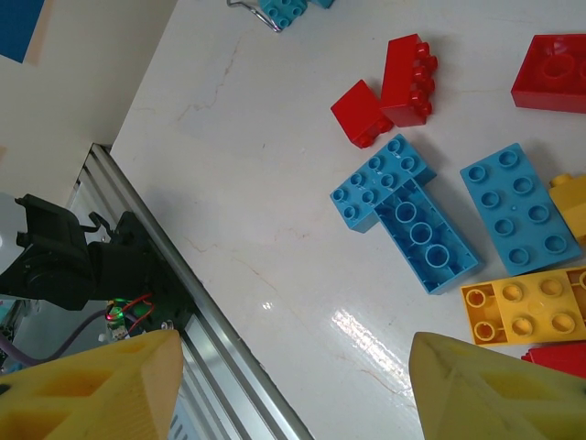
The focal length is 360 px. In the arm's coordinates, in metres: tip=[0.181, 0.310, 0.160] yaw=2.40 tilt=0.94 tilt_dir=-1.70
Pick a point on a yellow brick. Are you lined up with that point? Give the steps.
Yellow brick: pixel (534, 307)
Going straight down, the gripper lands at: (454, 331)
Gap right in the picture ≈ 0.043 m
Gap up in the picture ≈ 0.012 m
Picture right, in the arm's axes = (cos(yaw), sin(yaw)) = (cos(2.40), sin(2.40)) = (-0.737, 0.675)
Picture up, in the arm's axes = (-sin(yaw), cos(yaw)) = (-0.675, -0.737)
Move = gap right × picture right + gap up × picture up = 0.043 × (-0.737, 0.675) + 0.012 × (-0.675, -0.737) = (-0.040, 0.020) m
Target = tip + move = (0.181, 0.310) + (-0.040, 0.020) = (0.141, 0.330) m
Distance to move = √((-0.040)² + 0.020²) = 0.045 m
Lined up (within 0.02 m)? 0.045 ≥ 0.02, so no
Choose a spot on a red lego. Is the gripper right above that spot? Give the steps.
Red lego: pixel (550, 82)
Going straight down, the gripper lands at: (454, 331)
Gap right in the picture ≈ 0.066 m
Gap up in the picture ≈ 0.122 m
Picture right, in the arm's axes = (cos(yaw), sin(yaw)) = (cos(2.40), sin(2.40)) = (-0.737, 0.675)
Picture up, in the arm's axes = (-sin(yaw), cos(yaw)) = (-0.675, -0.737)
Move = gap right × picture right + gap up × picture up = 0.066 × (-0.737, 0.675) + 0.122 × (-0.675, -0.737) = (-0.131, -0.045) m
Target = tip + move = (0.181, 0.310) + (-0.131, -0.045) = (0.050, 0.265) m
Distance to move = √((-0.131)² + (-0.045)²) = 0.139 m
Lined up (within 0.02 m)? 0.139 ≥ 0.02, so no
